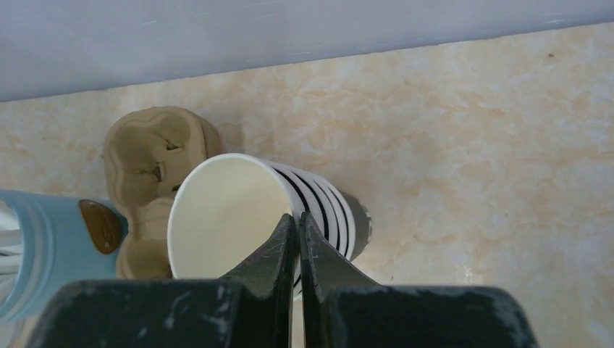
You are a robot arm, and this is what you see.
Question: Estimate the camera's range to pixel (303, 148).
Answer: 35.1 centimeters.

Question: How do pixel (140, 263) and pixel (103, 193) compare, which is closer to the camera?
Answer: Pixel (140, 263).

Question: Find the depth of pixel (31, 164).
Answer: 42.8 centimeters.

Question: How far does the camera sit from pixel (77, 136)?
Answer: 41.8 centimeters.

